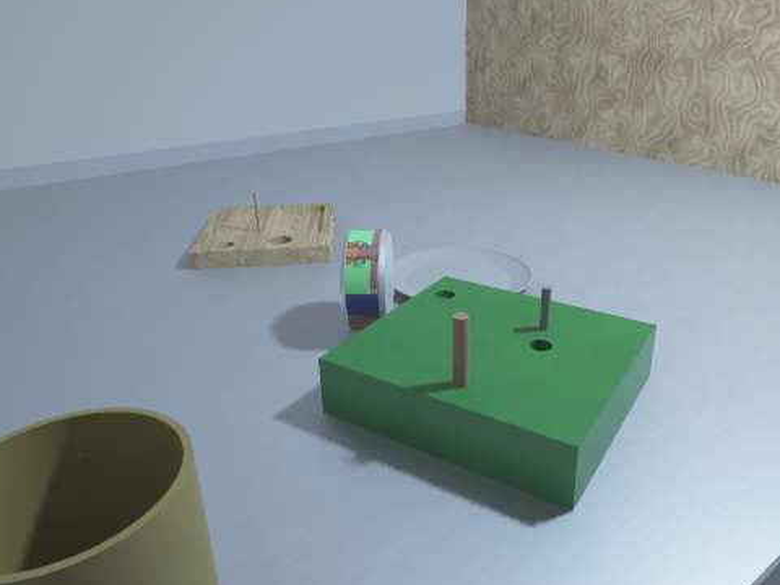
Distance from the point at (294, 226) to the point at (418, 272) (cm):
17.7
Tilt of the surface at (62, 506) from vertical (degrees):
0
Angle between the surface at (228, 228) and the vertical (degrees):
90
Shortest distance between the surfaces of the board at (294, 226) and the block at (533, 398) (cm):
18.4
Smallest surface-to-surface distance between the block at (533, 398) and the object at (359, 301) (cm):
1.4
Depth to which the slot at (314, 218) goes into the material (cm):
0.8
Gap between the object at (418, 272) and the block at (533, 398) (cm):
1.3
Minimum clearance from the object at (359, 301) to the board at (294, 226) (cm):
11.6
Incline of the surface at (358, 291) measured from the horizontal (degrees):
79
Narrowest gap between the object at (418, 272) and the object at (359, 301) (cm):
1.6
